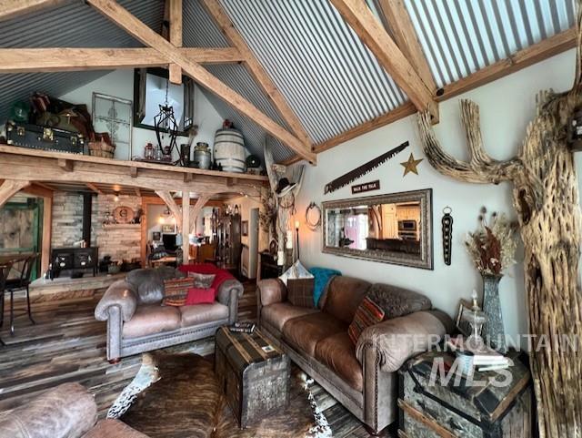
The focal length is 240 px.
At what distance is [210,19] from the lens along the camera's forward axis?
138 inches

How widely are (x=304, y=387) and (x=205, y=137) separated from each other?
5052 millimetres

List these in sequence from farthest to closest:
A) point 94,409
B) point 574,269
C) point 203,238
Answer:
point 203,238, point 574,269, point 94,409

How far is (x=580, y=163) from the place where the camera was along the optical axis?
1.52 meters

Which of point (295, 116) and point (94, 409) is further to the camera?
point (295, 116)

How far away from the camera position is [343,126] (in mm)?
3271

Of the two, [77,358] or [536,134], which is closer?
[536,134]

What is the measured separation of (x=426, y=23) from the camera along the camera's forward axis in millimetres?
1919

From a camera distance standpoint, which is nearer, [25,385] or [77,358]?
[25,385]

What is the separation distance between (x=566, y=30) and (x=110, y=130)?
6.08 m

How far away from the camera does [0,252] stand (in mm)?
5156

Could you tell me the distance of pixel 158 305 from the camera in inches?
126

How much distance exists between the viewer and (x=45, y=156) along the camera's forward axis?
11.3 feet

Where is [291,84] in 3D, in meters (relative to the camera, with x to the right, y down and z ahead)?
(0.01, -1.88, 3.33)

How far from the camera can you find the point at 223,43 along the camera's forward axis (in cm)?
373

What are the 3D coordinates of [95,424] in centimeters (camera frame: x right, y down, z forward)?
(-94, 99, 114)

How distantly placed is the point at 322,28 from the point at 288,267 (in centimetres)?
334

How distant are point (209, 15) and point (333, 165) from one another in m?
2.79

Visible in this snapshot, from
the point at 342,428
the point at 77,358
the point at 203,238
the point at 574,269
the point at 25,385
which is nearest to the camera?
the point at 574,269

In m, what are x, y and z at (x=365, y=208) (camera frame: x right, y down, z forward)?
(0.95, -0.14, 3.04)

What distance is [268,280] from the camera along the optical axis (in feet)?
11.1

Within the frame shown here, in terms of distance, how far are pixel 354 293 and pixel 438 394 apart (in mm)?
1323

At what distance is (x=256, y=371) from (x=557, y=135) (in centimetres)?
258
